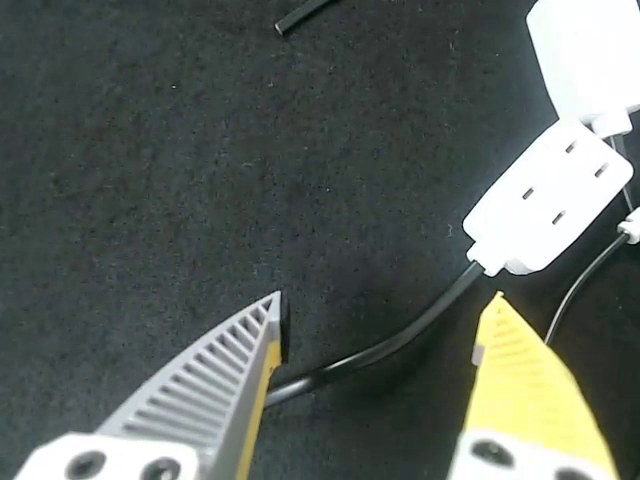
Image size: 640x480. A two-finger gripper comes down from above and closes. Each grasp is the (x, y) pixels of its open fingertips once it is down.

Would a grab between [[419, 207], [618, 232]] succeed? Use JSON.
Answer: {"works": false, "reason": "slips"}

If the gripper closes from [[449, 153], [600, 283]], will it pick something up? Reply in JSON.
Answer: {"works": true}

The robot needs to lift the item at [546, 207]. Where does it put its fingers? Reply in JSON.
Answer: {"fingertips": [[456, 176], [574, 278]]}

